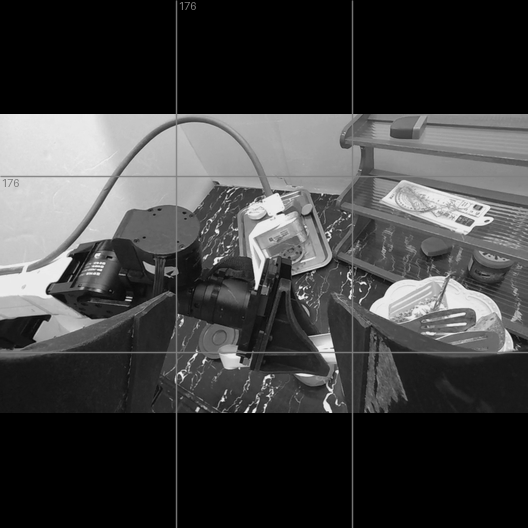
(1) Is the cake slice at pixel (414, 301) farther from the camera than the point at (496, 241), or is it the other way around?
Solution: point at (496, 241)
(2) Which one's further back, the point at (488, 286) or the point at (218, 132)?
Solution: point at (218, 132)
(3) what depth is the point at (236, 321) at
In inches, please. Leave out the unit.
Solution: 11
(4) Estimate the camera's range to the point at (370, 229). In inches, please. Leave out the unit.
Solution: 29
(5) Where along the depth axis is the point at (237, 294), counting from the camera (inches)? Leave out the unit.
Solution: 10
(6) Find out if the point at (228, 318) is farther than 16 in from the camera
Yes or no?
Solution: No
